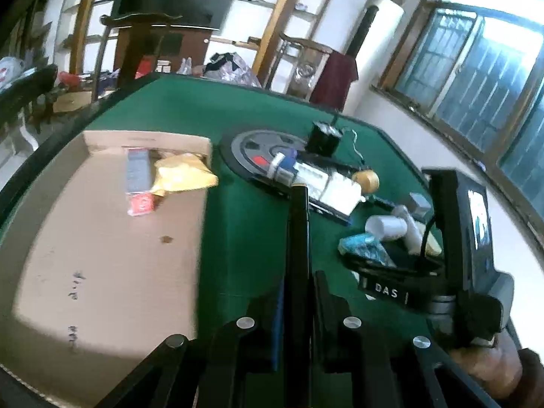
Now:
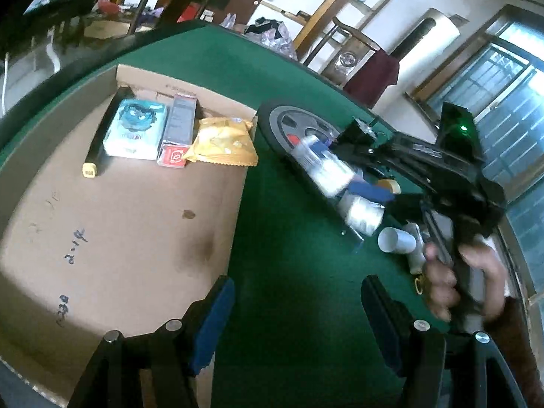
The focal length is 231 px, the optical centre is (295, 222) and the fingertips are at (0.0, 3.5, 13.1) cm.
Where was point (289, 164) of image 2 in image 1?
[255, 183]
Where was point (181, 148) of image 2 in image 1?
[145, 194]
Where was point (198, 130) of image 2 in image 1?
[156, 173]
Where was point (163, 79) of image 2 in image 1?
[125, 133]
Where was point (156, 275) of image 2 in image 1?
[143, 295]
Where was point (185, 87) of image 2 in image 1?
[146, 136]
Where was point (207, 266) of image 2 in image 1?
[183, 280]
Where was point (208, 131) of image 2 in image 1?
[165, 170]
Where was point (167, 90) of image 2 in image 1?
[130, 142]
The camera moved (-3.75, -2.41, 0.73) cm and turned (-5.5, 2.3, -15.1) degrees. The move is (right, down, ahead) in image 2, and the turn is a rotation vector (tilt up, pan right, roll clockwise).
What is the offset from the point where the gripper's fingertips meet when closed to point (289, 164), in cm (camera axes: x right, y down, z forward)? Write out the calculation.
In image 1: (255, 183)
Lens distortion: small
Corrected for the turn = (255, 183) rotated by (5.5, -2.3, 15.1) degrees = (259, 149)
Parallax in x = 259 - 289 = -30 px
Pixels from centre = 259 - 295 = -36 px
Depth = (focal length * move right - pixels from centre * move ahead) / parallax = (231 * (-3.75) - (-36) * 0.73) / (-30) = (-866.25 - (-26.28)) / (-30) = -839.97 / (-30) = 28.0 cm
Right of the camera ≈ -0.7 cm
Down from the camera ≈ -7.3 cm
From the fingertips = (right, down, depth) - fingertips = (-0.7, -7.3, 28.0) - (0.0, 3.5, 13.1) = (-0.7, -10.8, 14.9) cm
Between the fingers? no
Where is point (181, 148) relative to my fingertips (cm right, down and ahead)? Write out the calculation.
In image 1: (145, 194)
Lens distortion: too large to triangulate
Depth ≈ 16.7 cm
Right of the camera ≈ -9.4 cm
Down from the camera ≈ -6.2 cm
From the fingertips = (right, down, depth) - fingertips = (-9.4, -6.2, 16.7) - (0.0, 3.5, 13.1) = (-9.4, -9.7, 3.6) cm
Between the fingers? no
